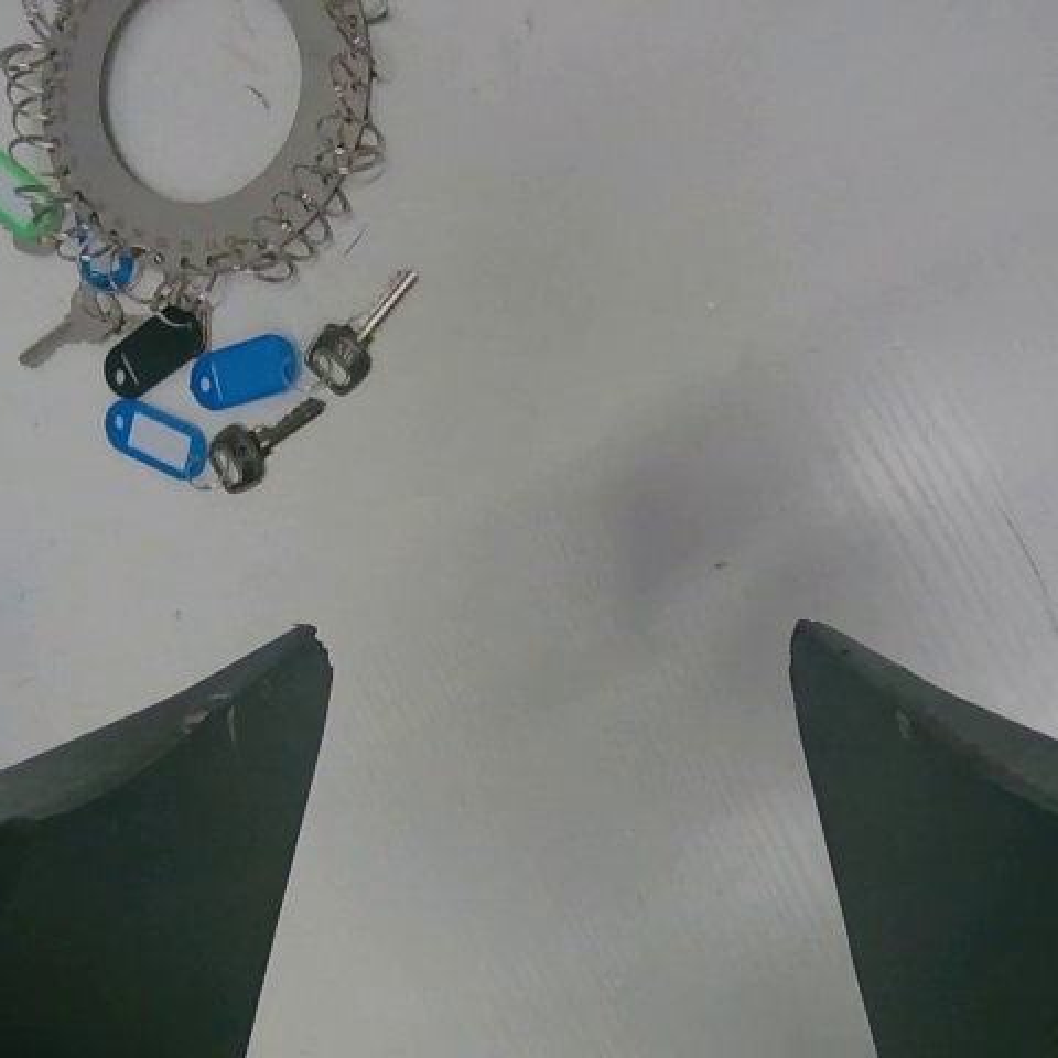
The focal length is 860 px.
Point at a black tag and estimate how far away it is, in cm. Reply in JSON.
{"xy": [146, 353], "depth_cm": 33.2}
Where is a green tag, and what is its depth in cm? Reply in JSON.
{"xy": [3, 188], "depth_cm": 34.5}
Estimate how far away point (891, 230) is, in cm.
26.3
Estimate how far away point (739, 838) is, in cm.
28.8
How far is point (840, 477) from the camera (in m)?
0.27
